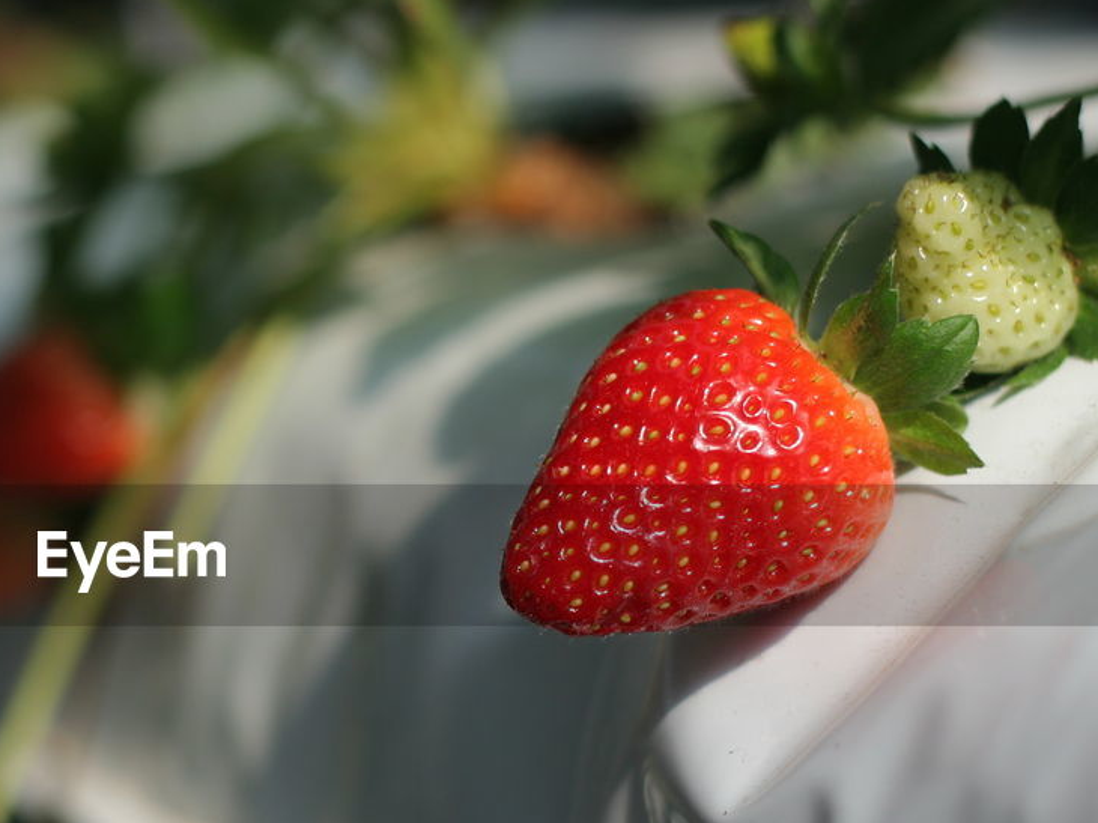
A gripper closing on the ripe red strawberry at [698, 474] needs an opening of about 3.1 centimeters.
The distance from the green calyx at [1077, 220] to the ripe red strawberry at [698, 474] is 5.2 centimeters.
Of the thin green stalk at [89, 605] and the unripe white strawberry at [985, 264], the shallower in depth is the unripe white strawberry.
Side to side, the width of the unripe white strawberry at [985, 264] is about 1.8 centimeters.
